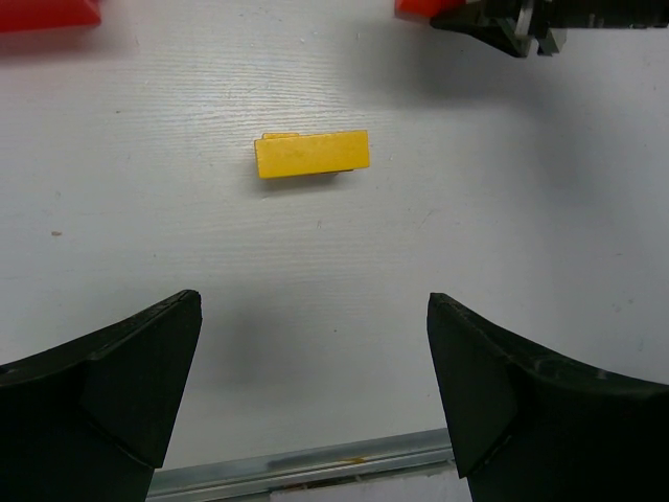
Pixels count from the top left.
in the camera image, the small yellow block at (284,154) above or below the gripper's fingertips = above
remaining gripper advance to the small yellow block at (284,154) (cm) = 14
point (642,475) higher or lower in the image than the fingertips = lower
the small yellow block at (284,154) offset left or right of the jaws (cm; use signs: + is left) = +2
